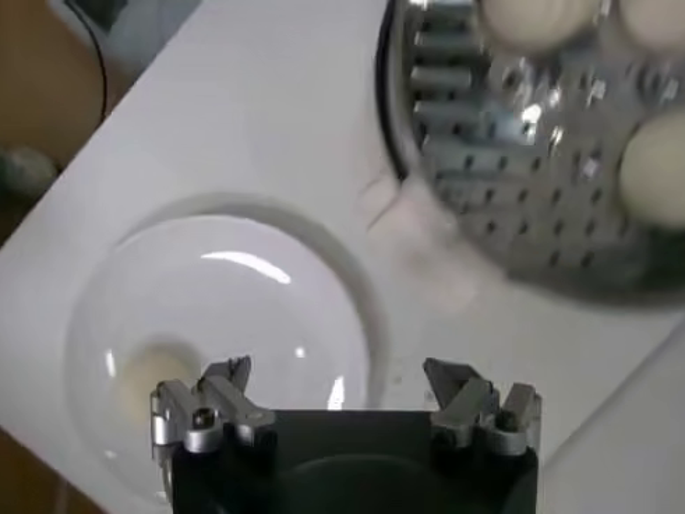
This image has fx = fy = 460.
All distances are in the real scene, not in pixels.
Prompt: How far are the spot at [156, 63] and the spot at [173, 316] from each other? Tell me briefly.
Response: roughly 10.1 inches

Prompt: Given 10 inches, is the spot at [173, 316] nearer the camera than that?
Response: no

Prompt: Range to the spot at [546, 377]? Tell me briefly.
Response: The spot at [546, 377] sits about 20.0 inches away.

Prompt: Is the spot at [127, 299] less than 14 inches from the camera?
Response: no

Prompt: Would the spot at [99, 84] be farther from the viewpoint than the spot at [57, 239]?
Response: yes

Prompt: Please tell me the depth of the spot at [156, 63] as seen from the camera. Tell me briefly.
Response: Roughly 18.0 inches.

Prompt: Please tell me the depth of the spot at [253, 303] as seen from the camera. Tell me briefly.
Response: That's 18.8 inches.

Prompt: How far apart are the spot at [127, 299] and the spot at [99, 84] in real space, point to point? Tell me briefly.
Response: Straight line: 37.9 inches.

